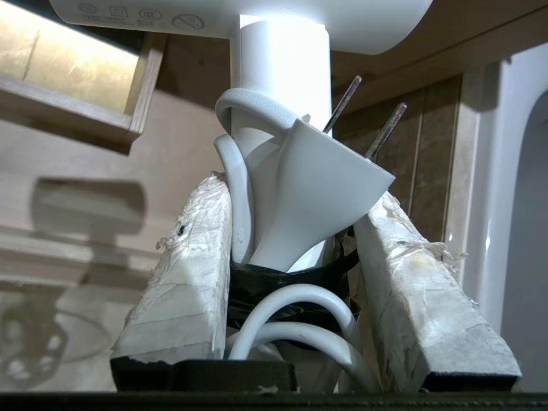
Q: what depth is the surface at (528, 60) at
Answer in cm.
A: Roughly 56.7 cm from the viewpoint.
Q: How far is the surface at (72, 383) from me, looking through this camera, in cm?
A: Estimated at 72.3 cm.
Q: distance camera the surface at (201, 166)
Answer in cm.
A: The camera is 64.6 cm from the surface at (201, 166).
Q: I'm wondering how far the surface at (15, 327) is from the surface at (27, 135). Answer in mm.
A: Estimated: 406 mm.
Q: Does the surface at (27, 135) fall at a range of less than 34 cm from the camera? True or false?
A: false
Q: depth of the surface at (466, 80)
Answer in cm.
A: It's 53.0 cm away.
